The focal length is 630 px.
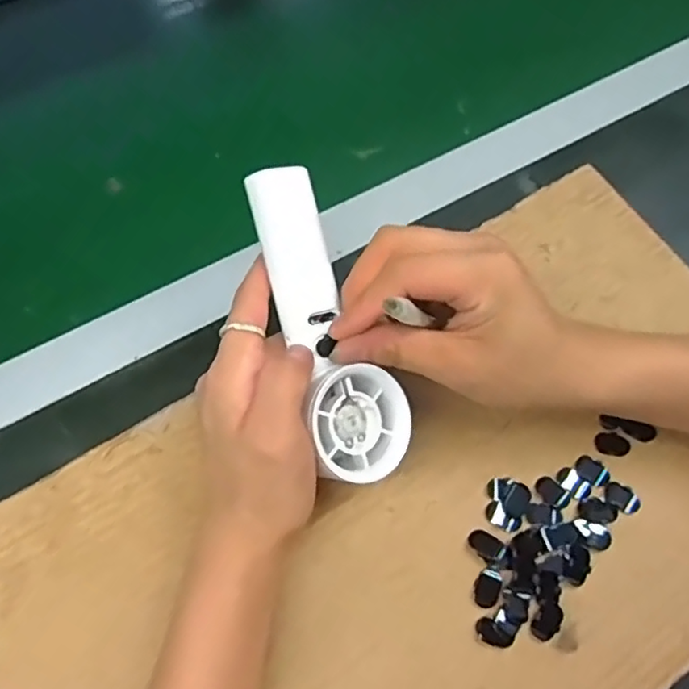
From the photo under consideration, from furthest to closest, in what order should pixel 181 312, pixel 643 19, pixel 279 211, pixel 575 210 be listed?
pixel 643 19 → pixel 575 210 → pixel 181 312 → pixel 279 211

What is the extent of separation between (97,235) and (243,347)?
0.612 feet

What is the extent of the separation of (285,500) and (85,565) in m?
0.129

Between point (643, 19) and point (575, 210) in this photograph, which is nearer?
point (575, 210)

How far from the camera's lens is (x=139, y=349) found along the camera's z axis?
37.7 centimetres

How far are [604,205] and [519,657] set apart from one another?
293 millimetres

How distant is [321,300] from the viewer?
1.041 feet

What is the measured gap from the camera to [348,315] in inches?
11.73

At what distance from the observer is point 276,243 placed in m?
0.318

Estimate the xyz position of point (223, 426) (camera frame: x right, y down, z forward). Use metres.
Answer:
(-0.054, 0.036, 0.279)

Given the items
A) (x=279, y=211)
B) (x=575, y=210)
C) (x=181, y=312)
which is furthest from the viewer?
(x=575, y=210)

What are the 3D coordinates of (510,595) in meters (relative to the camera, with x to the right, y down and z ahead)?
(0.086, 0.129, 0.325)

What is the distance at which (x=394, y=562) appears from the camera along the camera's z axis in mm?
337

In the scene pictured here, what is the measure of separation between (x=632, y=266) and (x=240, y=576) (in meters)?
0.311

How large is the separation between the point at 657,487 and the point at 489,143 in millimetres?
256

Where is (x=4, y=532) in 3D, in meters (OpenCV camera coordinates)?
(-0.178, 0.098, 0.330)

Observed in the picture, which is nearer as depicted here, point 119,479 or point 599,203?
point 119,479

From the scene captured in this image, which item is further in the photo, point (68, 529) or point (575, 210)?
point (575, 210)

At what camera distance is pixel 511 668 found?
32.0 centimetres

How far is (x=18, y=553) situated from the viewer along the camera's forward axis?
1.077ft

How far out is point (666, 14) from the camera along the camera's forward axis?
0.537 meters

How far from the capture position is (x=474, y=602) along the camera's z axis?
330mm

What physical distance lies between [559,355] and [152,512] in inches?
8.90
